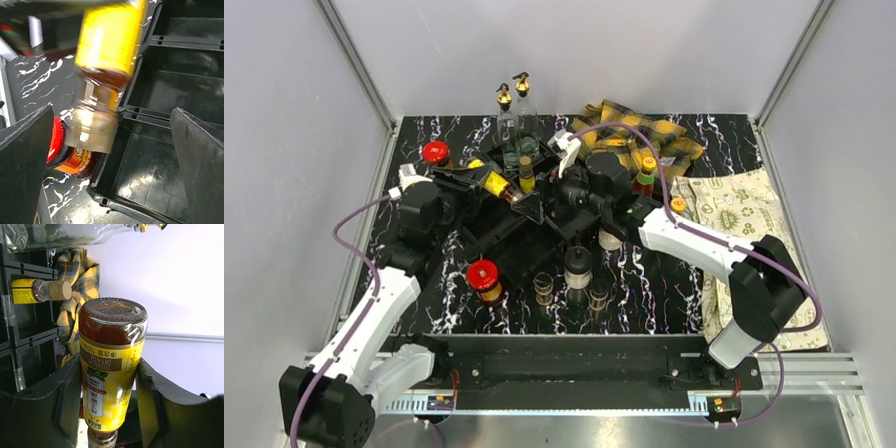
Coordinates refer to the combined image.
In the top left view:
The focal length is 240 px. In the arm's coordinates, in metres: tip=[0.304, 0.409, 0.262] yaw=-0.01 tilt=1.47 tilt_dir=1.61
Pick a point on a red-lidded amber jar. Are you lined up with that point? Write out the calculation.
Red-lidded amber jar: at (66, 151)
Where the gripper would land, going straight down: (112, 117)
Error right in the image ≈ -0.115 m
Error up in the image ≈ 0.031 m (as if seen from straight overhead; perspective puts the point's pixel below the landing spot)
Image right, in the arm's axes = (cos(yaw), sin(yaw)) = (cos(-0.01), sin(-0.01)) = (1.000, -0.010)
Image up, in the arm's axes = (-sin(yaw), cos(yaw)) = (0.010, 1.000)
Move = error right × image right + error up × image up = -0.115 × (1.000, -0.010) + 0.031 × (0.010, 1.000) = (-0.115, 0.032) m
Goal = tip + move = (0.304, 0.409) + (-0.115, 0.032) = (0.189, 0.441) m
Distance to move = √((-0.115)² + 0.032²) = 0.119 m
Lined up (within 0.02 m)? 0.119 ≥ 0.02, so no
